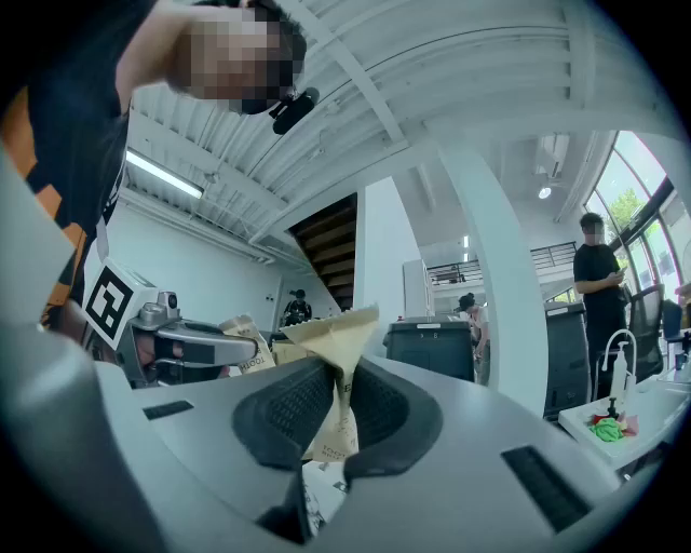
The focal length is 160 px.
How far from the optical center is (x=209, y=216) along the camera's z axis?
230.5cm

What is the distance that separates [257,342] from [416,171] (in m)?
4.43

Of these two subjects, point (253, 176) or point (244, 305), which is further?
point (244, 305)

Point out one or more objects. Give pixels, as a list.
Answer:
- packet [337,345]

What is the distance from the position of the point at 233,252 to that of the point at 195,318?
1.41m

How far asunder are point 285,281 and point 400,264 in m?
2.73

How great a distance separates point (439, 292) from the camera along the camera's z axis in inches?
179.74

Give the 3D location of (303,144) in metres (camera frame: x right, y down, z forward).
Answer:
(-0.389, -1.239, 1.285)

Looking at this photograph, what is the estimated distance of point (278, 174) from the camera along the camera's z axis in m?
1.63

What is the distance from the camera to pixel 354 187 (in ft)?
5.01

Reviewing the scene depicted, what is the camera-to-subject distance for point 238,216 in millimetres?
2277

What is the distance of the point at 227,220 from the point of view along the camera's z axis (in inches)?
96.38

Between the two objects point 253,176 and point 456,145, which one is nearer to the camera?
point 456,145

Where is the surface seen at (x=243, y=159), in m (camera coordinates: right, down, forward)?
(-1.104, -1.253, 1.387)

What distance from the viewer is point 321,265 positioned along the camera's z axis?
276.0 centimetres

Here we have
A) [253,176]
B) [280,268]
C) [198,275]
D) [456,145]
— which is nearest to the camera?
[456,145]

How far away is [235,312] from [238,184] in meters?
2.29

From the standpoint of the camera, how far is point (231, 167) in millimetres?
1449
